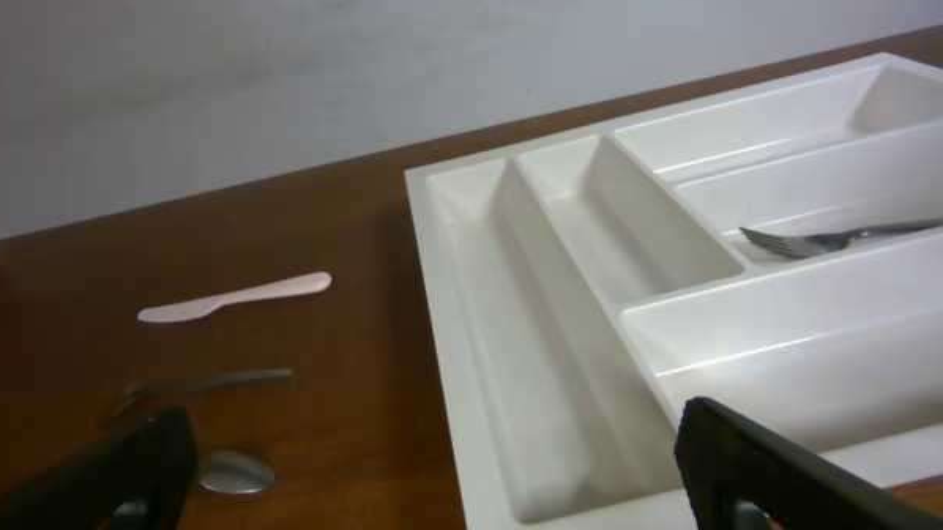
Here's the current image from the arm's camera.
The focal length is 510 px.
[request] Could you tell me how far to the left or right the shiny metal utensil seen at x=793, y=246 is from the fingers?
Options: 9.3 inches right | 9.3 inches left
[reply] 9.3 inches right
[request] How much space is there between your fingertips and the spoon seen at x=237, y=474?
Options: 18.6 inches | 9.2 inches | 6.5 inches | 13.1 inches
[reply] 9.2 inches
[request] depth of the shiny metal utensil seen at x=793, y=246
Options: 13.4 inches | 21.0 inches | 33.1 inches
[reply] 13.4 inches
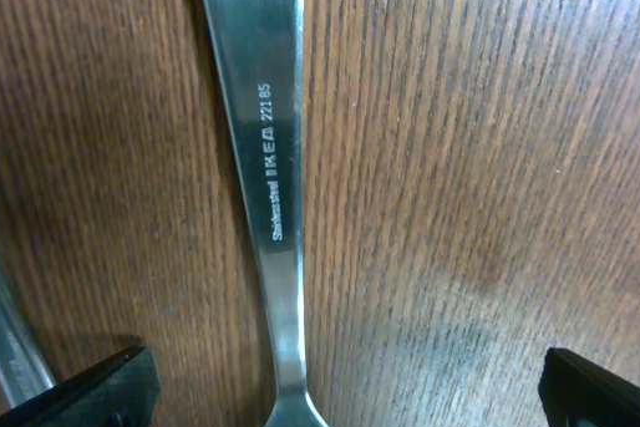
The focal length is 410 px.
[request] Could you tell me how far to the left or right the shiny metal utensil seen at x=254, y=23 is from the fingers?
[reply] 0.6 inches left
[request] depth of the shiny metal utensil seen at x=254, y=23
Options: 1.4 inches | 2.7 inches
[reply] 2.7 inches
